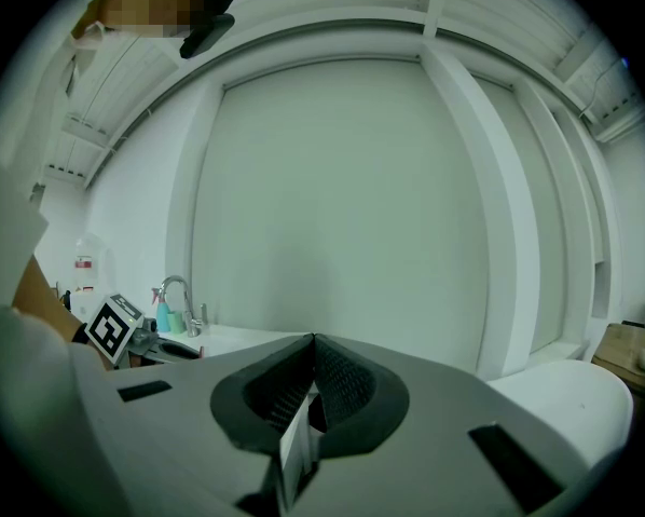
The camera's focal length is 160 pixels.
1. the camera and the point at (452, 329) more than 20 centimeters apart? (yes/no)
Yes
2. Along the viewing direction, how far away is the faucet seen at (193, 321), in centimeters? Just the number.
52.9
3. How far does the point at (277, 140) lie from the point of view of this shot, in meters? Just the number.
0.750
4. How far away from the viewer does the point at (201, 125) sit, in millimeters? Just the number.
742
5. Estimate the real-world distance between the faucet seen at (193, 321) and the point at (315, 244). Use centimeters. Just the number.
60.3
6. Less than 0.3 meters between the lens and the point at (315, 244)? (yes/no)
No
